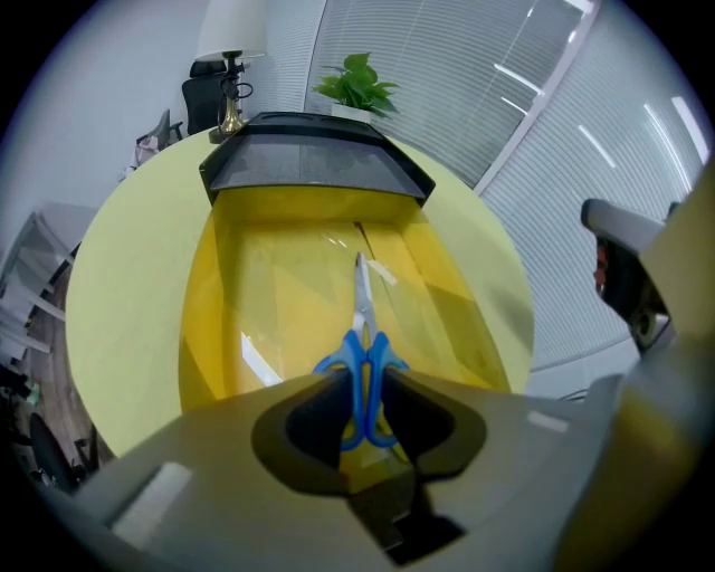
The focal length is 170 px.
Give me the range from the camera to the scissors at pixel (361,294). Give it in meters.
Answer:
about 0.144 m
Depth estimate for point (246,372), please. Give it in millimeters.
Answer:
about 95 mm
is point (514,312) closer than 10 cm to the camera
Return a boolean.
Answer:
false
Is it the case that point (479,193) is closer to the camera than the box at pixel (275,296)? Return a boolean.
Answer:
false
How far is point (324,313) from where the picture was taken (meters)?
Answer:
about 0.131 m
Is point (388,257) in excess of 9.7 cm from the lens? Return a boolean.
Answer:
true
